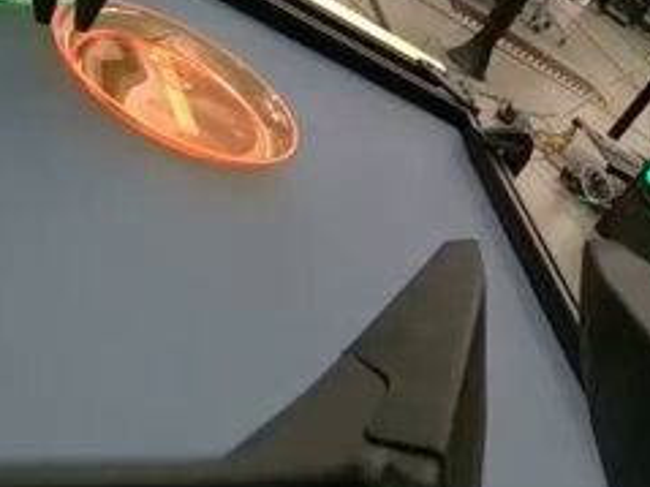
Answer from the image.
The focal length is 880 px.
- Out of the point at (x=183, y=357) and the point at (x=412, y=297), which is closer in?
- The point at (x=412, y=297).
- Camera-to-point at (x=104, y=406) range?
- Roughly 0.341 m.
- Is the point at (x=452, y=115) nearer to the camera than the point at (x=6, y=12), or the other way round?
- The point at (x=6, y=12).
- How far away does the point at (x=327, y=412) sit from the point where this was shot?
- Roughly 0.067 m.
- Give me the range from the camera to the point at (x=412, y=352).
- Roughly 0.075 m.
- Straight-line distance, the point at (x=452, y=115) to the point at (x=412, y=352)?
- Roughly 0.851 m.
